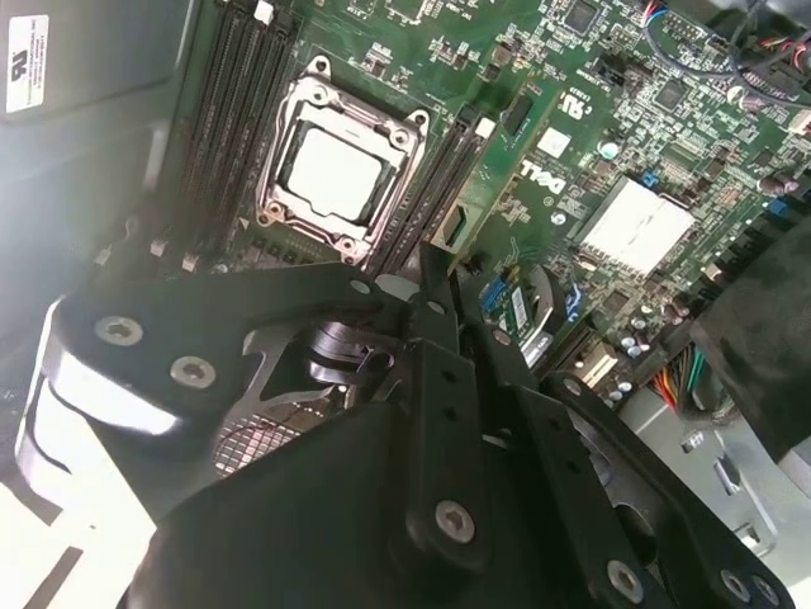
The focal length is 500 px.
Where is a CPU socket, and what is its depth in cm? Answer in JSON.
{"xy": [342, 164], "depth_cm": 26.9}
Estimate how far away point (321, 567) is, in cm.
6.0
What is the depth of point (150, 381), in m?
0.070
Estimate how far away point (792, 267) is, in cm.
23.3
